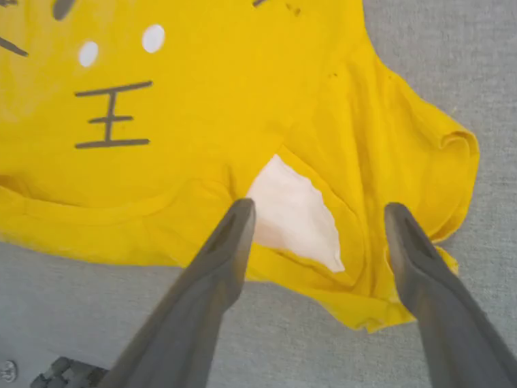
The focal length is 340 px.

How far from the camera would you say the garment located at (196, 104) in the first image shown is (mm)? 199 mm or so.
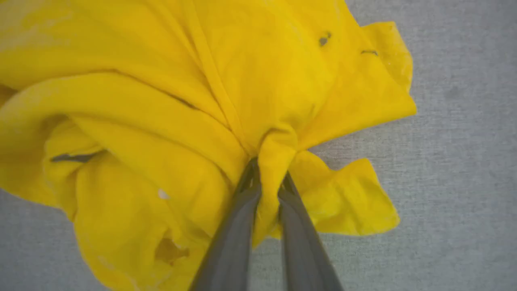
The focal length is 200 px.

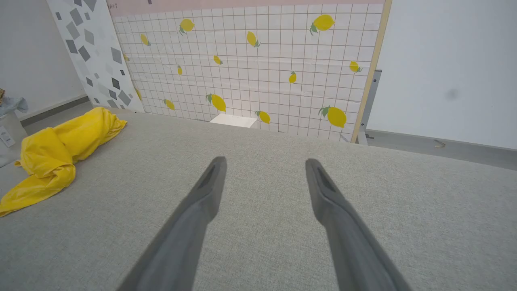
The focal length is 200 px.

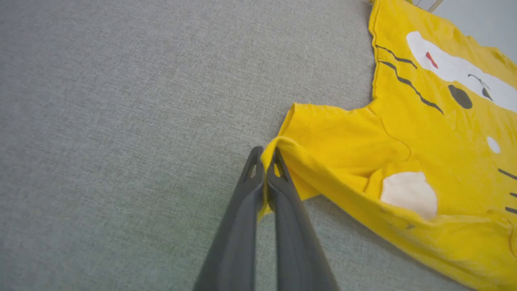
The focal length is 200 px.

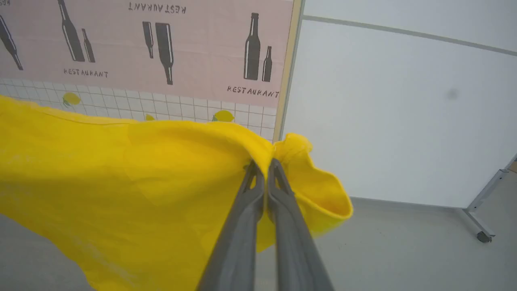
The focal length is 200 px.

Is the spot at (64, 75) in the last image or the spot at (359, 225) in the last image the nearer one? It's the spot at (64, 75) in the last image.
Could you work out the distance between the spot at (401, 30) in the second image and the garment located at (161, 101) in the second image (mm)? About 137 mm apart.
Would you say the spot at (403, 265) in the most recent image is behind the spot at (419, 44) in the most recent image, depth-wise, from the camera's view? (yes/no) Yes
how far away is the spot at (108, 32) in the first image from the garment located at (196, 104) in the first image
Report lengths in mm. 95 mm
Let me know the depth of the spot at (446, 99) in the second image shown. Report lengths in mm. Depth: 112 mm.
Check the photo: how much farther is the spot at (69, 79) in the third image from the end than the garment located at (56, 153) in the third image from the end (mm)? It's 1351 mm deeper.
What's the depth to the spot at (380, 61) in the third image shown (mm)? Looks like 861 mm.
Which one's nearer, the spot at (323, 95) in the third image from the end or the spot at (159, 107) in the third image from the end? I'd say the spot at (323, 95) in the third image from the end.
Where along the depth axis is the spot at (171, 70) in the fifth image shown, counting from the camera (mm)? Approximately 654 mm.
